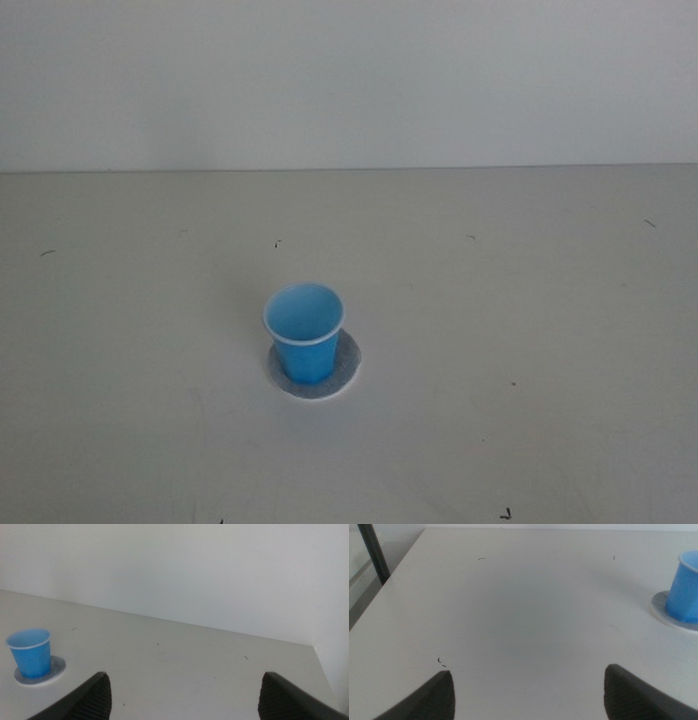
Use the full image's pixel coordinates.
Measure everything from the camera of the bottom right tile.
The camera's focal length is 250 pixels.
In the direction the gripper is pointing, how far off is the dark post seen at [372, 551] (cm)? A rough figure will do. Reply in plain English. The axial distance from the jaws to the dark post seen at [372, 551] is 30 cm.
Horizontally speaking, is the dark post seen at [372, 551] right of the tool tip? No.
